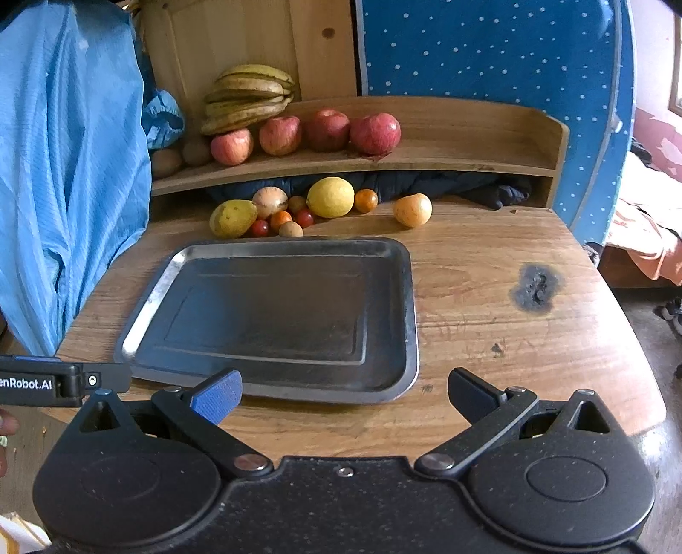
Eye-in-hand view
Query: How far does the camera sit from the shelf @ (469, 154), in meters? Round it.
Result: Looks like 0.40 meters.
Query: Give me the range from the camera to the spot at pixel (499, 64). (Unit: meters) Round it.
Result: Approximately 0.36 meters.
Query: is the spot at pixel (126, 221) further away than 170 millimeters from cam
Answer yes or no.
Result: Yes.
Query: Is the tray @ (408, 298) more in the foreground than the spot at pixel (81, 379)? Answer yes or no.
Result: No.
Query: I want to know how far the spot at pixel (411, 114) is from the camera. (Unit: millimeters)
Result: Around 433 millimeters.
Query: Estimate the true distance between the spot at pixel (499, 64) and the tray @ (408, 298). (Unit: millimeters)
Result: 412 millimeters or so.
